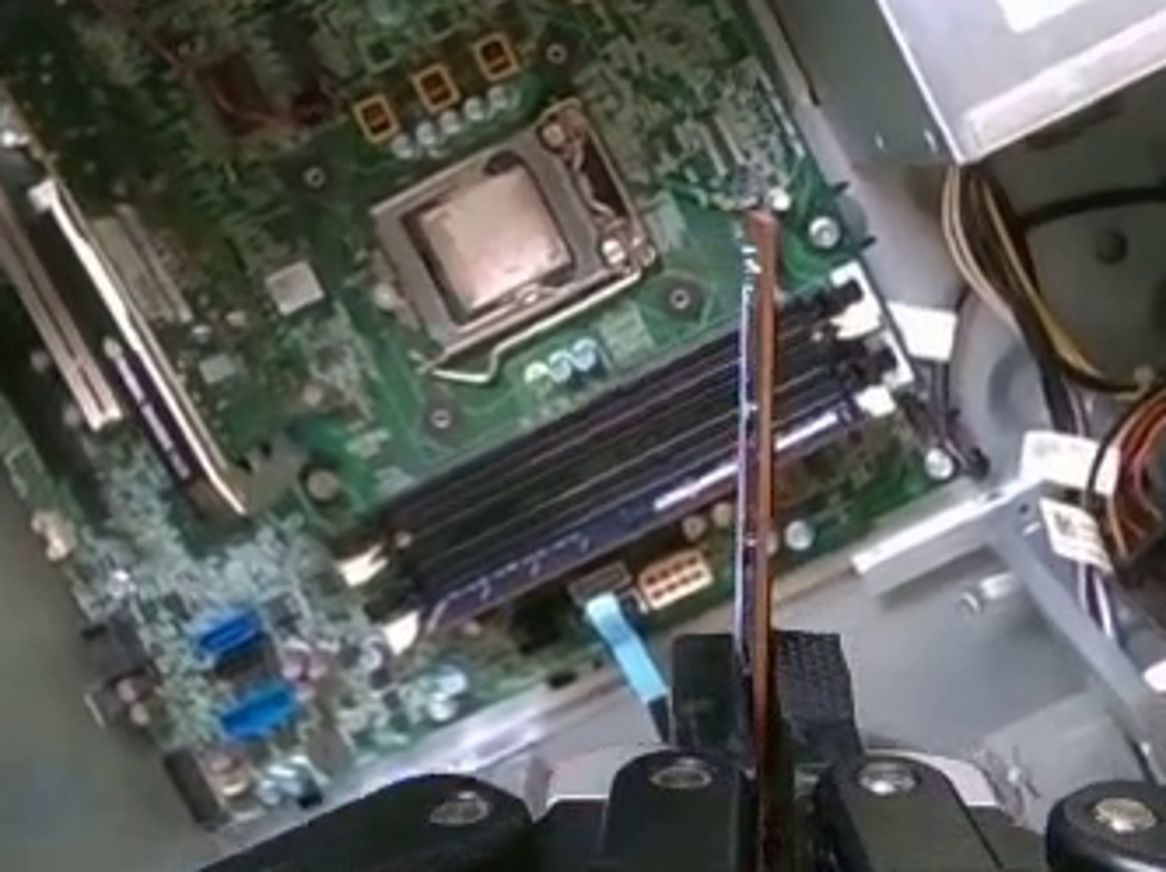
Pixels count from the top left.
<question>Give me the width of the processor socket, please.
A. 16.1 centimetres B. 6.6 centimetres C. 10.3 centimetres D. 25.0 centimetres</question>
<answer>B</answer>
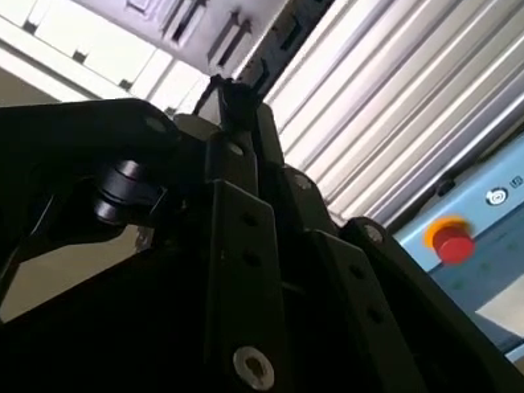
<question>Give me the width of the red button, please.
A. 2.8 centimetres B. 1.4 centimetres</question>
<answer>A</answer>
